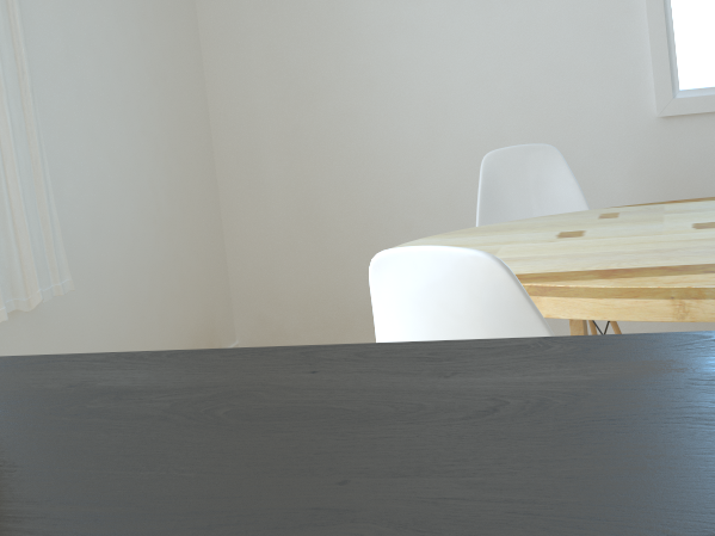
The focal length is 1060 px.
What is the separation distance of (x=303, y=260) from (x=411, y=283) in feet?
9.50

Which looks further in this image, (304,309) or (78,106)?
(304,309)

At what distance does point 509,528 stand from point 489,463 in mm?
86

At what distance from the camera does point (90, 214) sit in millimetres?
3649

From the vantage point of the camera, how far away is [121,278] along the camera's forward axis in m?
3.83

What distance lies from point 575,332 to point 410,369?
5.96 feet

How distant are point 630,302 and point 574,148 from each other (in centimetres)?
223

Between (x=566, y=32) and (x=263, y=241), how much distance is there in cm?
157

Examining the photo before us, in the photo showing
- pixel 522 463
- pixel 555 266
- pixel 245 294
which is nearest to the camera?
pixel 522 463

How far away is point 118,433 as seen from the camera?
754 mm

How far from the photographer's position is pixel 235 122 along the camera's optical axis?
4555 millimetres

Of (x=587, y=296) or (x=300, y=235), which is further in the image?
(x=300, y=235)

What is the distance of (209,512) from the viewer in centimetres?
60

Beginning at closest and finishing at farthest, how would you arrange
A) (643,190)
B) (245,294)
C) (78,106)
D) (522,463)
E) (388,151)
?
(522,463) < (78,106) < (643,190) < (388,151) < (245,294)

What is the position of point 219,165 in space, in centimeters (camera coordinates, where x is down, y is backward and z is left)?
(-45, -462, 61)

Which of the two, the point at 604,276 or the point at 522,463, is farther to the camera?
the point at 604,276

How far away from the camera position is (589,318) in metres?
2.08

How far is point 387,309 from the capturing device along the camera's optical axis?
1.79m

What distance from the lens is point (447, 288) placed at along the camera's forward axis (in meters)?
1.68

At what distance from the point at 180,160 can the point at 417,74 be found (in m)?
1.03

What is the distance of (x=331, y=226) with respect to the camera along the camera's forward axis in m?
4.53

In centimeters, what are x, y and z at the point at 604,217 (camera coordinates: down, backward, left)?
(-14, -286, -67)

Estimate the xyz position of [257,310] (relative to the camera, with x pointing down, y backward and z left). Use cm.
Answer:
(18, -471, 44)
